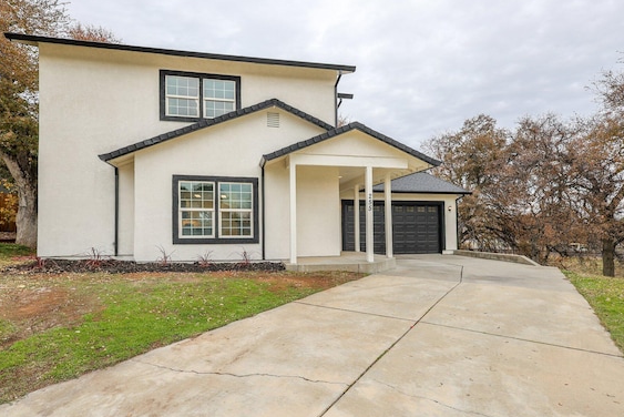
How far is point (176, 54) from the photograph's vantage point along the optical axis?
35.1 ft

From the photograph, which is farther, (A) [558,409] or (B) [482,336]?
(B) [482,336]

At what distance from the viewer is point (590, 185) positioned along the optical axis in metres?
16.1

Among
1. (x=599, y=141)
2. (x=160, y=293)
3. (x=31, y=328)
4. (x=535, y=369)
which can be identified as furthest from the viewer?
(x=599, y=141)

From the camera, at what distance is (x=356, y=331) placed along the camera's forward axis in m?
4.62

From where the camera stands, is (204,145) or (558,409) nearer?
(558,409)

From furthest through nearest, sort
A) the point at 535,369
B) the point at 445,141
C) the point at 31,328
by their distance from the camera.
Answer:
1. the point at 445,141
2. the point at 31,328
3. the point at 535,369

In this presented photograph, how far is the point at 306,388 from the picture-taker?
3035 millimetres

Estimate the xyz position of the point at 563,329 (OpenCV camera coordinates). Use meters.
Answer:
(3.44, 1.66, 4.86)

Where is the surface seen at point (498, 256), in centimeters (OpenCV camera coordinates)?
(711, 183, 1345)

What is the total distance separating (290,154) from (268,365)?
6373mm

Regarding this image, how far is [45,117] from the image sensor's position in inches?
399

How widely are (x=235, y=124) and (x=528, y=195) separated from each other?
1424 cm

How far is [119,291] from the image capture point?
6416 mm

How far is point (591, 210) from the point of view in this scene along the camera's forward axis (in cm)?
1595

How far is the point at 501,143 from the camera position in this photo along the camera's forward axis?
22743 mm

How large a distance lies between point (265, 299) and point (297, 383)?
3078 millimetres

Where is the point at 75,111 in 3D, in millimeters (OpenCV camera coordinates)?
(-7228, -2973, 10403)

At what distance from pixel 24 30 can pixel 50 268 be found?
378 inches

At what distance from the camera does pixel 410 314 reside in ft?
17.9

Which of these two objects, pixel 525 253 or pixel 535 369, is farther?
pixel 525 253

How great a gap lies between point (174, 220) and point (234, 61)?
18.0ft

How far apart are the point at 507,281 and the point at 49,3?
18970mm
